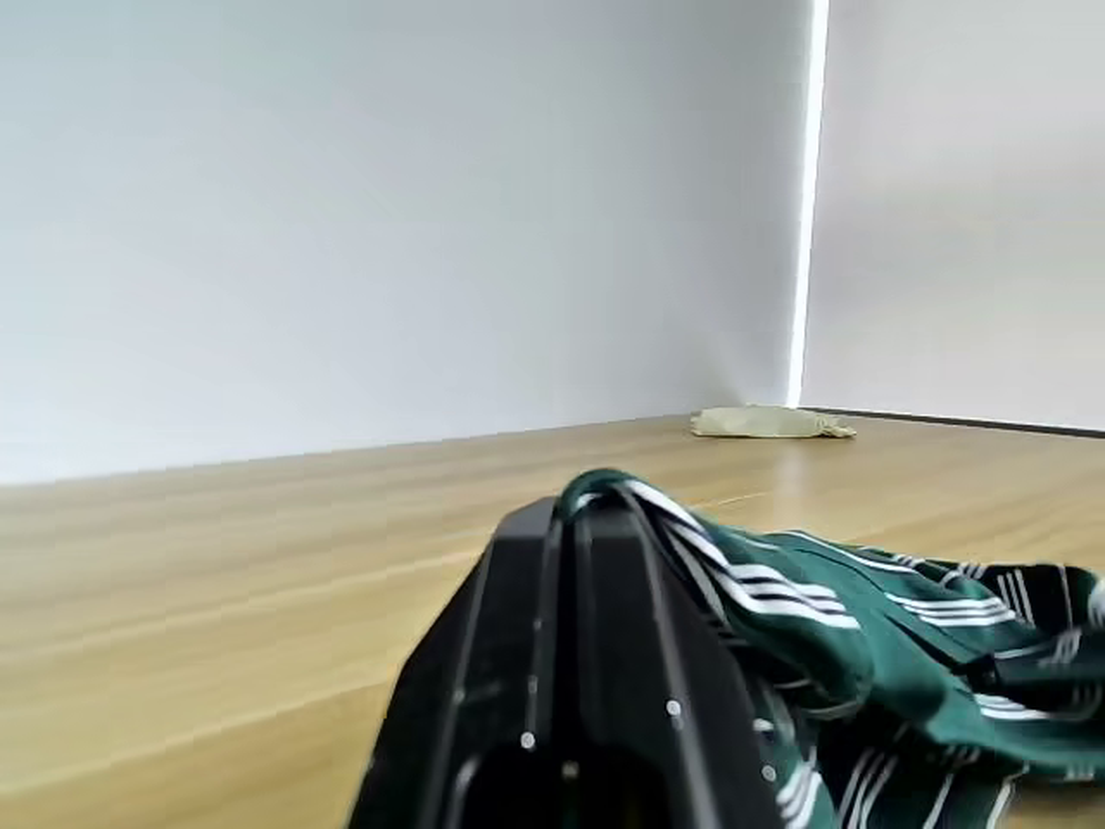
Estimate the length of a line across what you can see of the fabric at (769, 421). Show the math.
Real size ≈ 22.1 cm
Edges: (691, 421), (839, 421)
Size in pixels = 839 − 691 = 148 px
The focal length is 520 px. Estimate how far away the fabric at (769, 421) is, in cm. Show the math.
Distance from the camera = focal length × real size / size in pixels = 520 × 22.1 / 148 = 77.6 cm
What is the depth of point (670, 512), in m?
0.095
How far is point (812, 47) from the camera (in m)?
0.917
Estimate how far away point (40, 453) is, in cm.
54.0
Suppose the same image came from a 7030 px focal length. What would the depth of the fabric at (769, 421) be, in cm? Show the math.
Distance from the camera = focal length × real size / size in pixels = 7030 × 22.1 / 148 = 1049.8 cm
